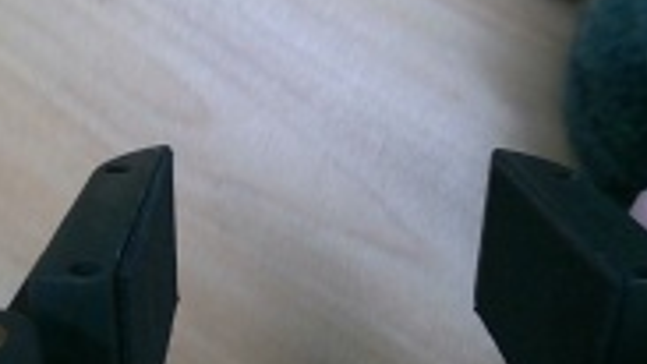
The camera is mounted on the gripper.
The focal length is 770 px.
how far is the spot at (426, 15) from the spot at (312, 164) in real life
Approximately 4.0 centimeters
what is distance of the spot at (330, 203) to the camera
Approximately 14.4 centimeters
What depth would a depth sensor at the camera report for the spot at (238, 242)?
Approximately 14.0 centimeters
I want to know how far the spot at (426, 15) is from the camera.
Approximately 15.9 centimeters
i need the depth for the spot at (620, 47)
Approximately 12.0 centimeters
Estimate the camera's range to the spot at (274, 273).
Approximately 13.9 centimeters
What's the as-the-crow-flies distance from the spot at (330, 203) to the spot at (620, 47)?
Approximately 5.5 centimeters
